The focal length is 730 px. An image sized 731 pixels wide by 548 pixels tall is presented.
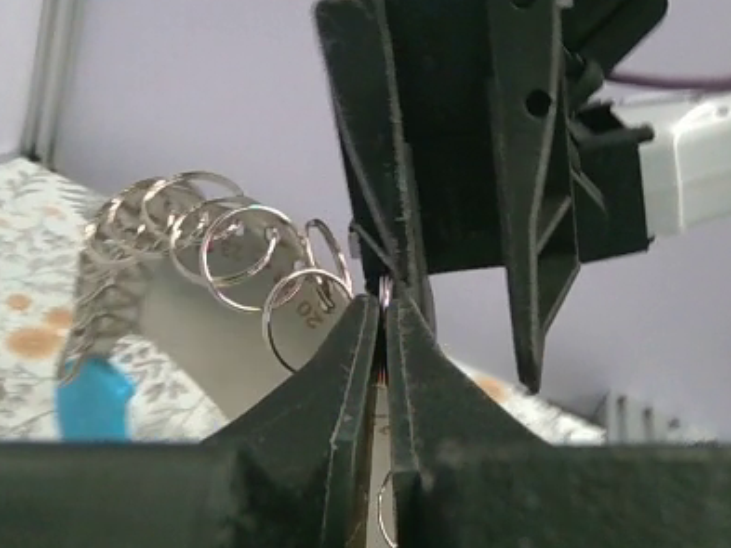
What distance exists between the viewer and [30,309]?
0.620 m

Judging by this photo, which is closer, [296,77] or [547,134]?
[547,134]

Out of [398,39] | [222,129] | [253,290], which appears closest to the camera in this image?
[253,290]

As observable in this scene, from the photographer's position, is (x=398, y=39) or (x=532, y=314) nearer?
(x=532, y=314)

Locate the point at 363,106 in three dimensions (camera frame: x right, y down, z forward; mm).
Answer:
(0, -50, 212)

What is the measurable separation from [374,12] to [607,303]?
617 mm

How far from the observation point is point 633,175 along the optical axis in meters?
0.311

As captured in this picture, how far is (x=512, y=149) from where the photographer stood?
0.658 ft

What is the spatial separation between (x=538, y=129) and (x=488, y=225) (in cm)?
5.1

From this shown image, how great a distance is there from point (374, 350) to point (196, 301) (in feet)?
0.179

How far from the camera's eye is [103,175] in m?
0.899

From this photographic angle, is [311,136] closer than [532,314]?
No

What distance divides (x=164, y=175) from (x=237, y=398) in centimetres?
75.9

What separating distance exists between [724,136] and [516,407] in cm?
45.1

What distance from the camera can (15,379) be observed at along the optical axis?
1.795ft

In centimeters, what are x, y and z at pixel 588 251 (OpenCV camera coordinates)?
(9.9, -1.0, 31.7)

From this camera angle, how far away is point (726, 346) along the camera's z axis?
0.740 meters

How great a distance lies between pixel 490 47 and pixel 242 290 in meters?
0.110

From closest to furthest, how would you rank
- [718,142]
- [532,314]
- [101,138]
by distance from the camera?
[532,314] → [718,142] → [101,138]

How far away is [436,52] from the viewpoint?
22.2 centimetres

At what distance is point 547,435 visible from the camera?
0.694 m

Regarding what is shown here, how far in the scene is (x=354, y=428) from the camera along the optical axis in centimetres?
8.4

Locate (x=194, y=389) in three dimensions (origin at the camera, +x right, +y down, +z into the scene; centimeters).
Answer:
(-13.8, 9.2, 59.9)
